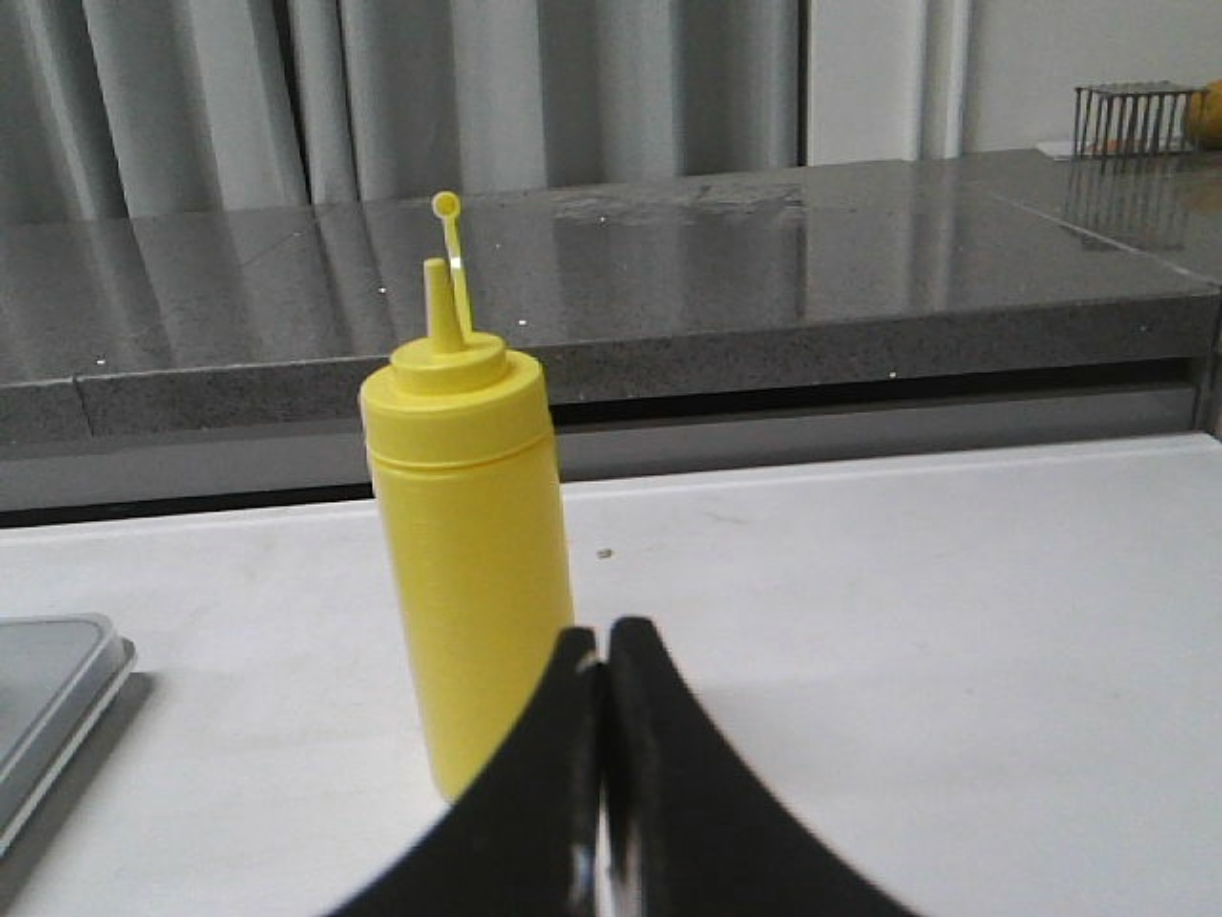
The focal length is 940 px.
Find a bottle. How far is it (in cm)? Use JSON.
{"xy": [461, 438], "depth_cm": 29.4}
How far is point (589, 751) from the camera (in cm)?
8.5
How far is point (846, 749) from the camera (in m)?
0.369
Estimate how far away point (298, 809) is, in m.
0.362
